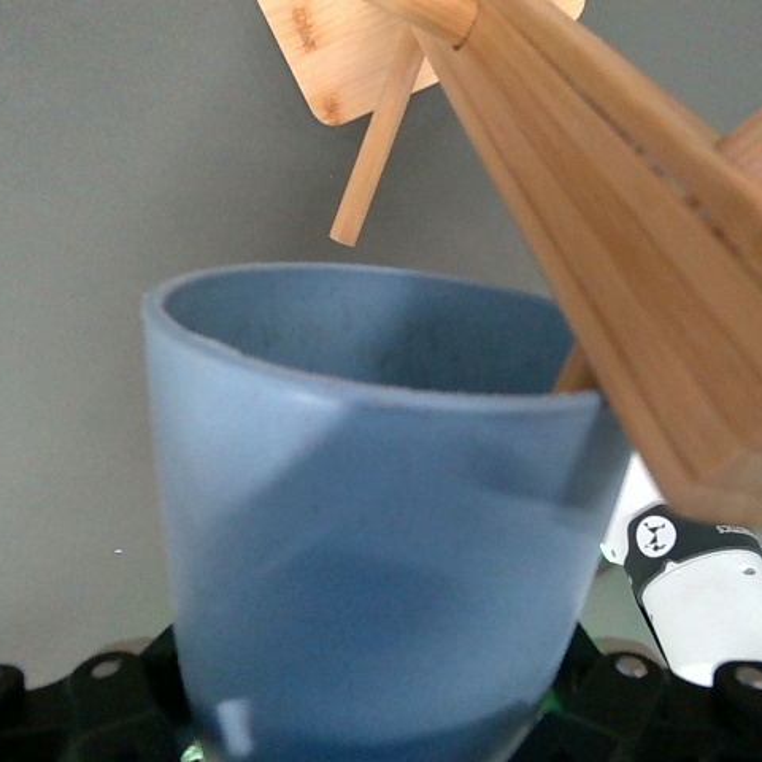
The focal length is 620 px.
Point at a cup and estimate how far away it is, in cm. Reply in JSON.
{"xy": [377, 542], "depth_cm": 7.5}
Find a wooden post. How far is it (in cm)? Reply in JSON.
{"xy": [661, 304], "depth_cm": 7.4}
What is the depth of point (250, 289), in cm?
12.0
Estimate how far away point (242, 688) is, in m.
0.090
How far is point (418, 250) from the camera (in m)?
0.434
